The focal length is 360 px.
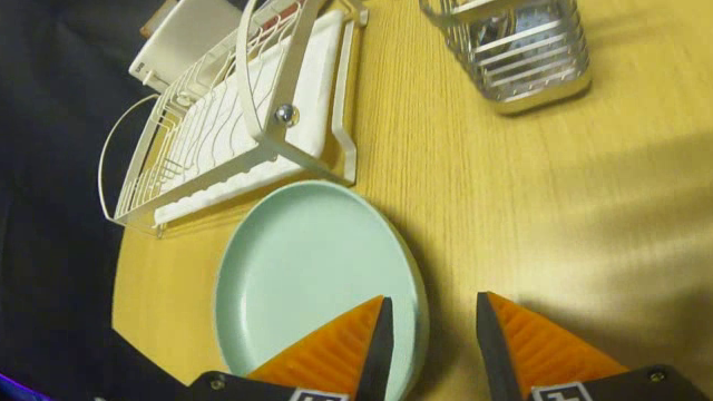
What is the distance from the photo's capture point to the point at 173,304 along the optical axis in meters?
0.43

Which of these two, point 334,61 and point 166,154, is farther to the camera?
point 166,154

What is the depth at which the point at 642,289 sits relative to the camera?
13.8 centimetres

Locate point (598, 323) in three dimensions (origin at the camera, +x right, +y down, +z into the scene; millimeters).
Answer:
(117, 78, 147)

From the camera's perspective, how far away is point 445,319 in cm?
20.5

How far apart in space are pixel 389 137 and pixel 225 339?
24.7cm

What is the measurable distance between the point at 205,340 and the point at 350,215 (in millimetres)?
257

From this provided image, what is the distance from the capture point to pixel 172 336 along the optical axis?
407 millimetres

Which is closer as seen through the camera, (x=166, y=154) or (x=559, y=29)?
(x=559, y=29)

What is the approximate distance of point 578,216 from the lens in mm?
175

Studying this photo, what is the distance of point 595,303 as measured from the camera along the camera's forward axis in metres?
0.15

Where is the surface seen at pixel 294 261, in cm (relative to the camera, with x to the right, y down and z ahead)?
(-5.1, 5.6, 29.0)

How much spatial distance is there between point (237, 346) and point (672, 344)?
315mm

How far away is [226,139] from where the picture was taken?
1.480 feet

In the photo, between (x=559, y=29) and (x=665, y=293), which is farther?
(x=559, y=29)

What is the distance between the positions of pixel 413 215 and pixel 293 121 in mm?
114

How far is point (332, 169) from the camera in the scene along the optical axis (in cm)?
30.4
